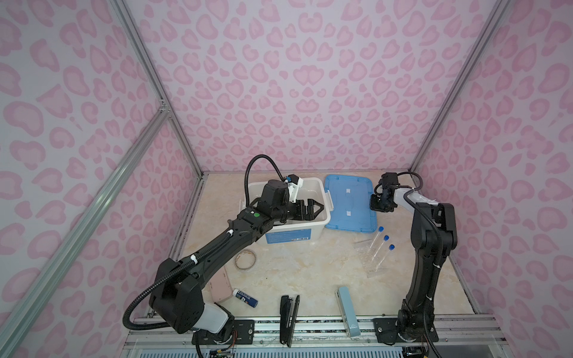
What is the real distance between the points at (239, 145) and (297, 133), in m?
0.300
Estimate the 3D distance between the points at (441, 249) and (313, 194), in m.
0.548
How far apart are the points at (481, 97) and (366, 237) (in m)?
0.682
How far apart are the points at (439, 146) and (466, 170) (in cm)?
19.2
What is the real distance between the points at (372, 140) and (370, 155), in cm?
9.8
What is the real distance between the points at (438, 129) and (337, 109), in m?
0.483
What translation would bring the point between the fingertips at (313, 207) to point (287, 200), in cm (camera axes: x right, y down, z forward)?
-9.2, -2.5, -4.3
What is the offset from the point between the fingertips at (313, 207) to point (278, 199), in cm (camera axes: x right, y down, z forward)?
-11.1, -3.5, -15.7
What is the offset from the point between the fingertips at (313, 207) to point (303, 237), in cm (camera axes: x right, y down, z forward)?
-2.8, 13.7, 14.5
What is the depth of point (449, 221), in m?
0.585
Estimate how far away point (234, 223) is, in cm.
55.7
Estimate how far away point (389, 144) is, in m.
1.137
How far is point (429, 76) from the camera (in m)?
0.889
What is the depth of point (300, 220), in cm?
68.9
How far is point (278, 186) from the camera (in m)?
0.618
